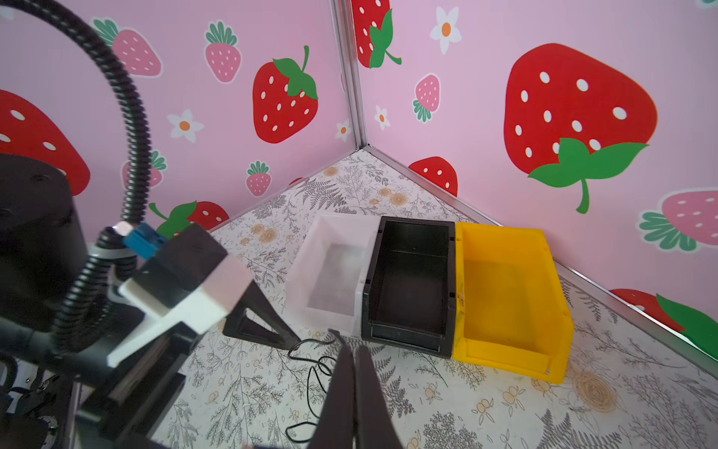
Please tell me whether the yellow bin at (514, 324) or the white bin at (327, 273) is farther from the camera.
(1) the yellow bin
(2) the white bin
(2)
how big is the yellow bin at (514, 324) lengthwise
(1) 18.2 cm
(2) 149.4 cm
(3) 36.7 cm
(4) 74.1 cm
(1)
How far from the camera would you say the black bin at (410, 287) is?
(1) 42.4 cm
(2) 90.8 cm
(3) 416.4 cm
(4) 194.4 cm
(1)
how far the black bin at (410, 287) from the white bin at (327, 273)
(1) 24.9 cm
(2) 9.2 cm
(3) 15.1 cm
(3)
